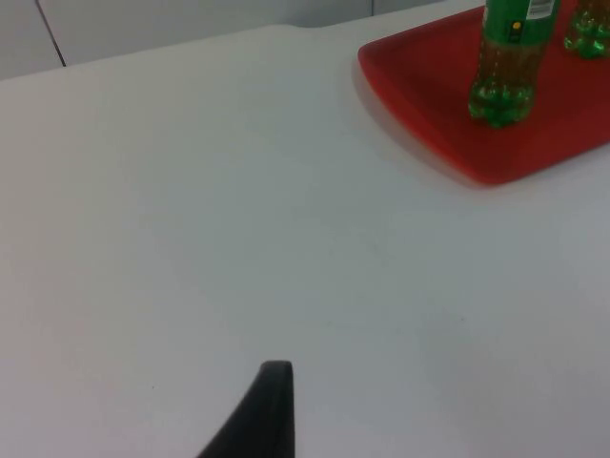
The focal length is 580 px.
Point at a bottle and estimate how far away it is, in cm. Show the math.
Position in the image: (518, 26)
Edges: (481, 53), (538, 66)
Size in pixels = sqrt((538 - 481)**2 + (66 - 53)**2) = 58 px
Actual size ~ 5.3 cm
Depth = focal length * actual size / size in pixels = 580 * 5.3 / 58 = 53.0 cm
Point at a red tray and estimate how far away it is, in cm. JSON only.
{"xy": [420, 69], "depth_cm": 65.4}
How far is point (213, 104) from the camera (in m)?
0.642
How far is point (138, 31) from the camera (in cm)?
69.6
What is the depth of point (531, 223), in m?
0.509
